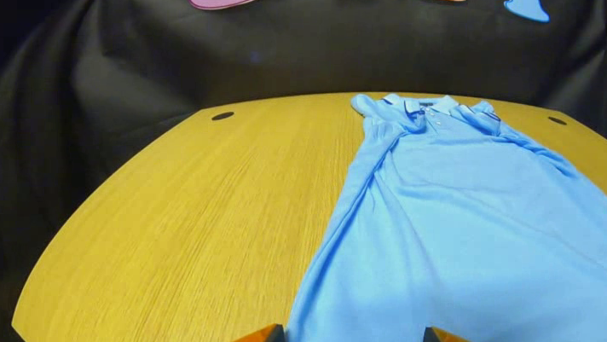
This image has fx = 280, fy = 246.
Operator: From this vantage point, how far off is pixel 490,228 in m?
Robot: 0.180 m
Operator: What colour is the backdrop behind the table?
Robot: The backdrop is black.
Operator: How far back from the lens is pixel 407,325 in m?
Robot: 0.125 m
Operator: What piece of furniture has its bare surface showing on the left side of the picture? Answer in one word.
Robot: Table
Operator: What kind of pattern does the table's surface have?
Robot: Wood grain
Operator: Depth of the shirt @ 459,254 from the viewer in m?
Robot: 0.165 m
